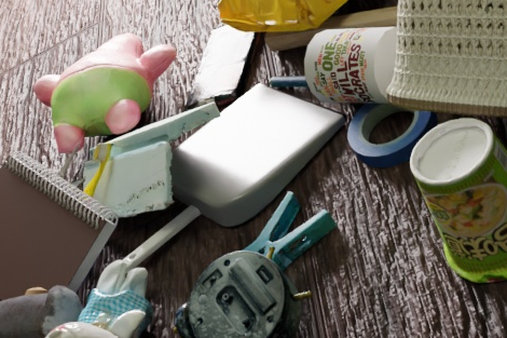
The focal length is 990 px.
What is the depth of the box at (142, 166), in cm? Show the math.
Opposite edges: (83, 165), (219, 114)
Physical span ≈ 15.5 cm
Span in the image = √((219 - 83)² + (165 - 114)²) = 145 px
Distance from the camera = focal length × physical span / span in the image = 990 × 15.5 / 145 = 105.8 cm
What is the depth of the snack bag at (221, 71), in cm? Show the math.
Opposite edges: (226, 24), (198, 106)
Physical span ≈ 10.5 cm
Span in the image = √((226 - 198)² + (106 - 24)²) = 87 px
Distance from the camera = focal length × physical span / span in the image = 990 × 10.5 / 87 = 119.5 cm
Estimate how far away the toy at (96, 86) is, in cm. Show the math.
Opposite edges: (51, 121), (176, 52)
Physical span ≈ 17.7 cm
Span in the image = √((176 - 51)² + (121 - 52)²) = 143 px
Distance from the camera = focal length × physical span / span in the image = 990 × 17.7 / 143 = 122.5 cm
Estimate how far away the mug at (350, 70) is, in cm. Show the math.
Opposite edges: (304, 64), (394, 64)
Physical span ≈ 9.2 cm
Span in the image = 394 - 304 = 90 px
Distance from the camera = focal length × physical span / span in the image = 990 × 9.2 / 90 = 101.2 cm
